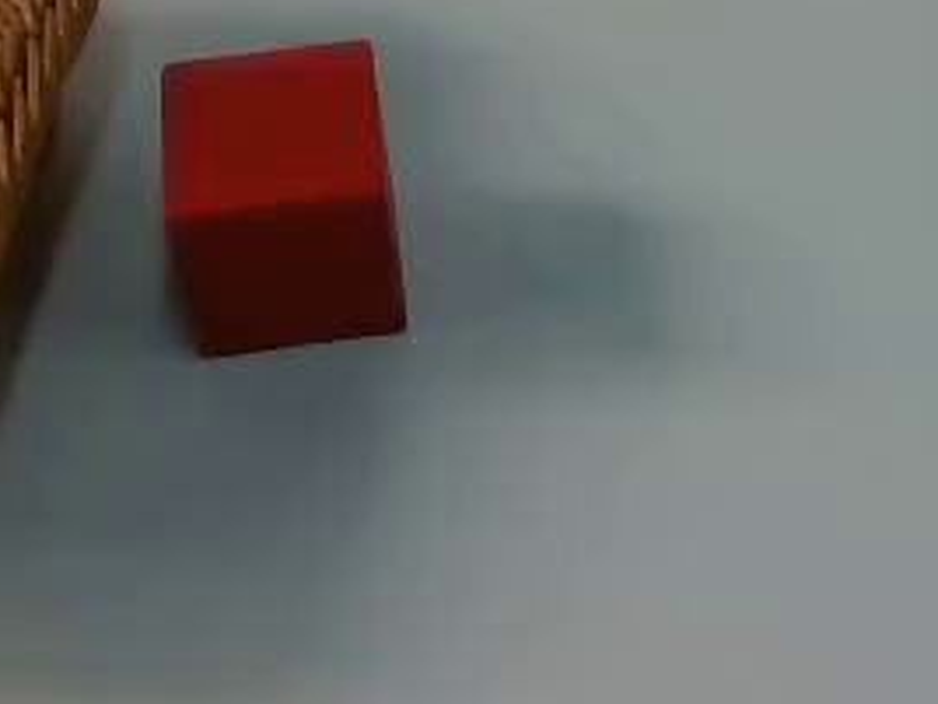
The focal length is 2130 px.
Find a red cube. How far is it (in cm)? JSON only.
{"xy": [271, 134], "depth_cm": 47.2}
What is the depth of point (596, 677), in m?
0.435
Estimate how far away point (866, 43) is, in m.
0.557
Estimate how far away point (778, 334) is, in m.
0.494
